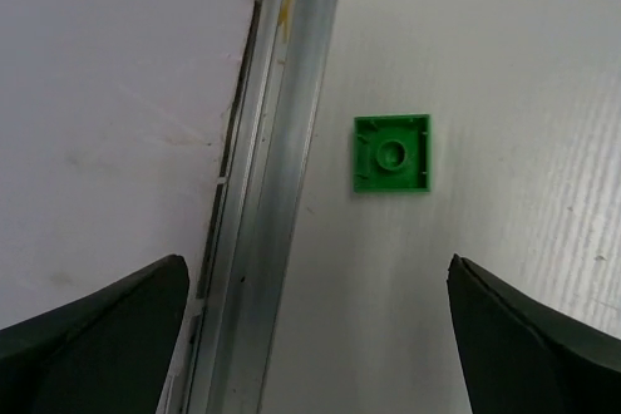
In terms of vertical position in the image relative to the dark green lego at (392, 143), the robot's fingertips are further down.
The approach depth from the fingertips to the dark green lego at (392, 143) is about 0.072 metres.
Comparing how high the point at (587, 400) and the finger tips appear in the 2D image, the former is lower.
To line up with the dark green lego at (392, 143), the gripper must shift right.
